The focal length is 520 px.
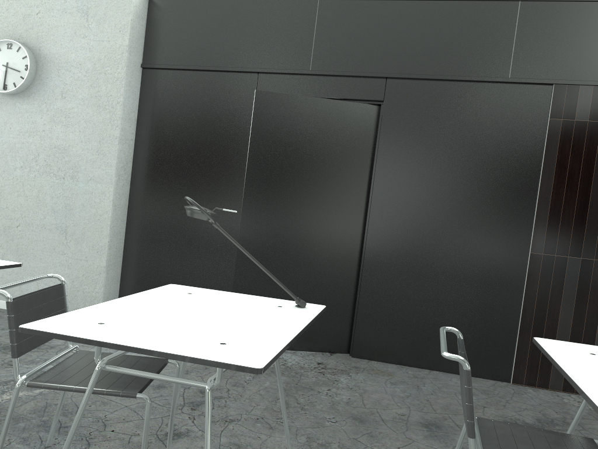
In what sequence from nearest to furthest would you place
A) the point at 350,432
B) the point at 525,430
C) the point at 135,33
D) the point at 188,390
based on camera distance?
the point at 525,430, the point at 350,432, the point at 188,390, the point at 135,33

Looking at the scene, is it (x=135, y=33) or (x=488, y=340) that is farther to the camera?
(x=135, y=33)

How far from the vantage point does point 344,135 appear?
145 inches

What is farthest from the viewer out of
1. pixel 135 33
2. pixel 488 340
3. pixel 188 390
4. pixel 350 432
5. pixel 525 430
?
pixel 135 33

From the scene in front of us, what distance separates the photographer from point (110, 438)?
7.21ft

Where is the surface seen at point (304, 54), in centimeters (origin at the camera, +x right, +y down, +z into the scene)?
(4, -123, 374)

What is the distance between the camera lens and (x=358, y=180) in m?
3.69

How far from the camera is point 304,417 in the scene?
2606 millimetres

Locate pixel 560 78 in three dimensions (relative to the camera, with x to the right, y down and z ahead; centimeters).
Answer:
(169, -95, 335)

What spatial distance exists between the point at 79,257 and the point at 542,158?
337 cm

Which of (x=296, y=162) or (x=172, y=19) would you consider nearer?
(x=296, y=162)

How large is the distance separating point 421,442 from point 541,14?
2.76 m

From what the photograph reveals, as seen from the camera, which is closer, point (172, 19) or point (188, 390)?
point (188, 390)

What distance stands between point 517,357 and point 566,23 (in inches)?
86.8

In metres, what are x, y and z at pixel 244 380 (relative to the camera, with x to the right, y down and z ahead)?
(-0.32, 0.92, 3.03)

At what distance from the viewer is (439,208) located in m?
3.53

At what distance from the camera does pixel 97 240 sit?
389cm

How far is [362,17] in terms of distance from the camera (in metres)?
3.66

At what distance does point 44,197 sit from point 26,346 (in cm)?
259

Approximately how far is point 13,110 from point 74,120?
55cm

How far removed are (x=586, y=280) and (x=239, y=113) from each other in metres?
2.63

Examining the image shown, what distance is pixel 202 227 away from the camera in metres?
3.93

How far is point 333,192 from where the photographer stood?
3.67m
